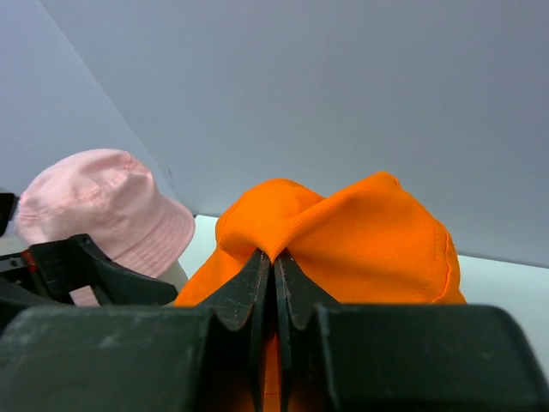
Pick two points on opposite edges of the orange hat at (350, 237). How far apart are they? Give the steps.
Real size ≈ 12.0 cm
Edges: (217, 239), (450, 237)
Size in pixels = √((450 − 217)² + (239 − 237)²) = 233 px
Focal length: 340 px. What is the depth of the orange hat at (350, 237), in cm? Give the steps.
Distance from the camera = focal length × real size ÷ size in pixels = 340 × 12.0 ÷ 233 = 17.5 cm
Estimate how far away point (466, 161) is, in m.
0.526
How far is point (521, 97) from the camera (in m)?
0.427
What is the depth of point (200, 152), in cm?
79.8
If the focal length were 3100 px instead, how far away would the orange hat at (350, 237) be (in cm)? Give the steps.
Distance from the camera = focal length × real size ÷ size in pixels = 3100 × 12.0 ÷ 233 = 159.7 cm
